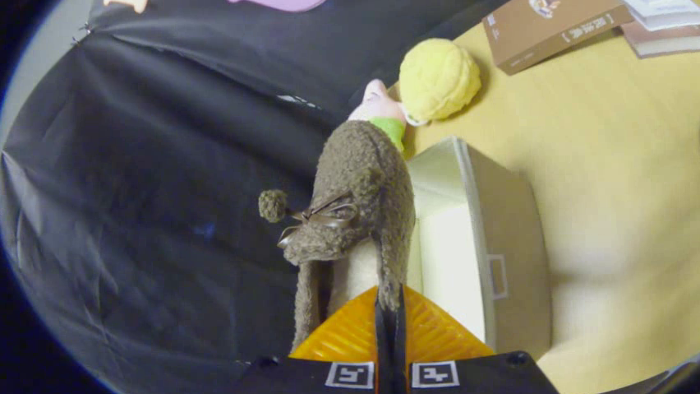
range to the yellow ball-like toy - 38.0 cm.
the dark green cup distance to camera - Not in view.
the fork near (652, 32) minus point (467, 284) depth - Can't see any fork.
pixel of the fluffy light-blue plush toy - Fluffy light-blue plush toy not found.
